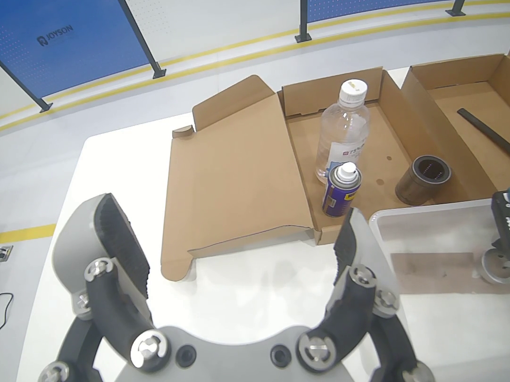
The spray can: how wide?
4.0 cm.
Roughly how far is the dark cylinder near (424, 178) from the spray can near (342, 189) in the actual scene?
12.3 cm.
